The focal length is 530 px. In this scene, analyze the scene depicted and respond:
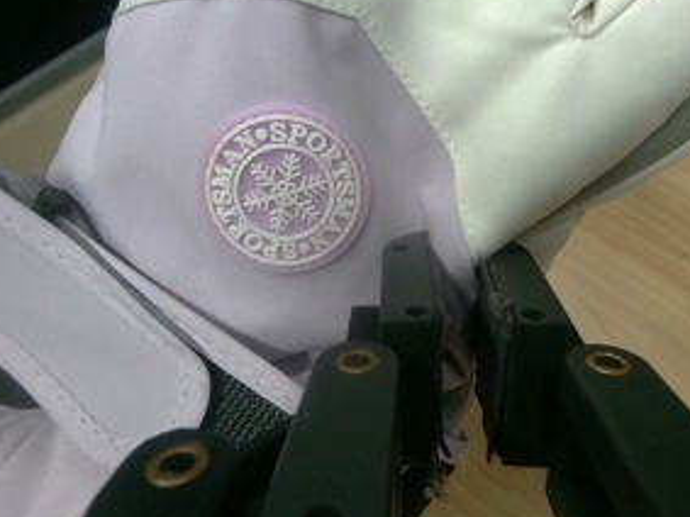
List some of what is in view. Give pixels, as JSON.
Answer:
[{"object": "round snowflake badge", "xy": [286, 188]}]

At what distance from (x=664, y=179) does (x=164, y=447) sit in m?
0.317

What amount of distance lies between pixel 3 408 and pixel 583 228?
0.268 meters

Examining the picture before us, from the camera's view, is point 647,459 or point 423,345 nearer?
point 647,459

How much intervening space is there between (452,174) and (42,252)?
0.086 meters

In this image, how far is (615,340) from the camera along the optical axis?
0.817 feet

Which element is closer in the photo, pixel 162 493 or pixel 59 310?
pixel 162 493

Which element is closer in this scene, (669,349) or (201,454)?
(201,454)

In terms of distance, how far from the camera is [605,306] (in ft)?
0.851

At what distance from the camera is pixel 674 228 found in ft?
0.895

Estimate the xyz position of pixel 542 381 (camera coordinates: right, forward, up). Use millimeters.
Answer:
(29, 75, -18)

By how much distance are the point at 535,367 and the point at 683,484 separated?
1.15 inches

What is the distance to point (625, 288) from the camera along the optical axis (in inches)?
10.29

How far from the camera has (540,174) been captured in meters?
0.088

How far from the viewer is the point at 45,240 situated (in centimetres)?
11.6

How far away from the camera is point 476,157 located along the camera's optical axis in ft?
0.297

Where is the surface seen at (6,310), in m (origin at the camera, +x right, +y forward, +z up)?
(-0.069, 0.116, -0.011)

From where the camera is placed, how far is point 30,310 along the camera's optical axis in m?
0.115
